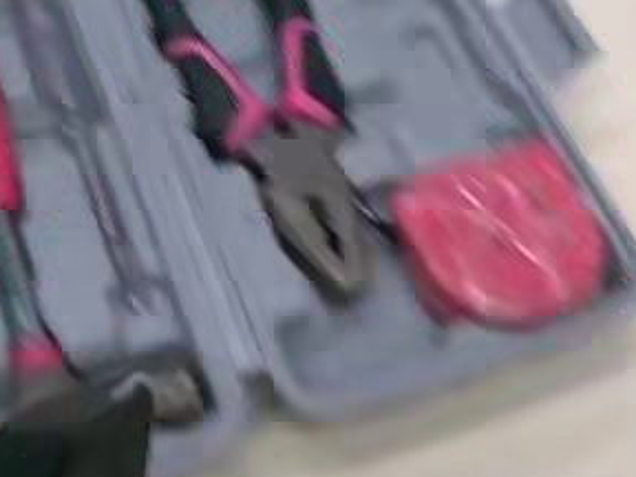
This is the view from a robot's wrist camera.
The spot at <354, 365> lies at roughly 24.2 cm from the camera.
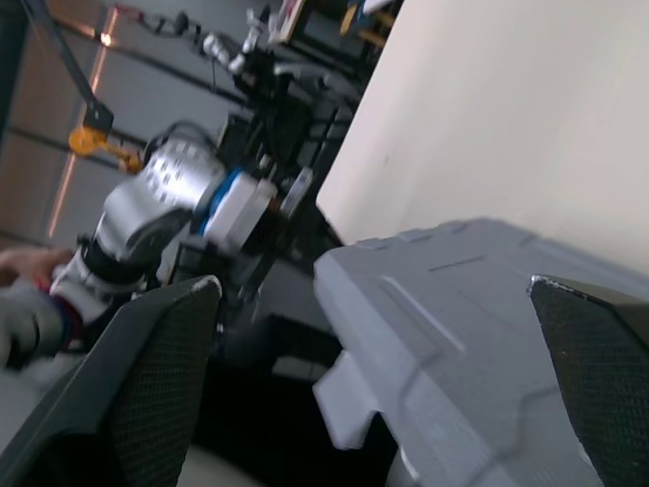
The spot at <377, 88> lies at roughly 68.3 cm from the camera.
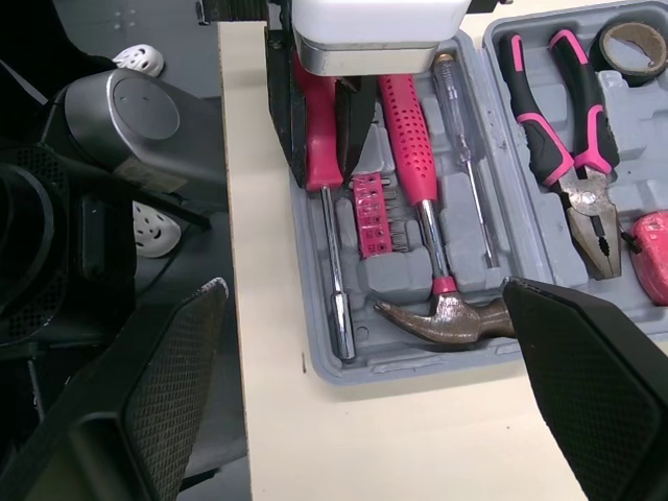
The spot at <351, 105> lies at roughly 18.6 cm from the camera.
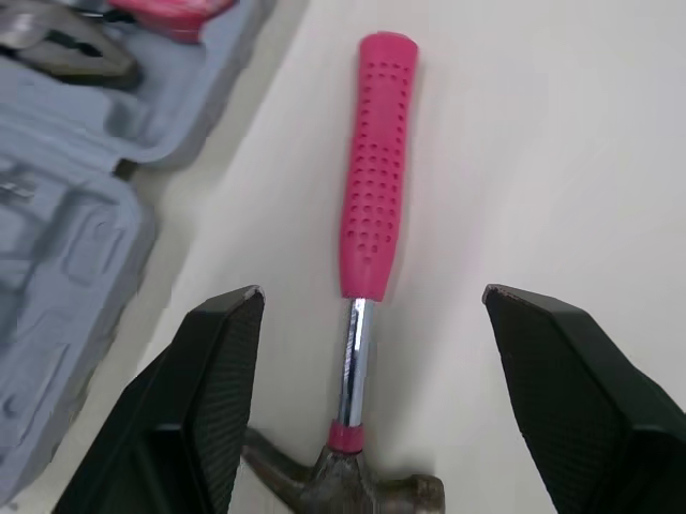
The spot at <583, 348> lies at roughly 6.7 cm from the camera.
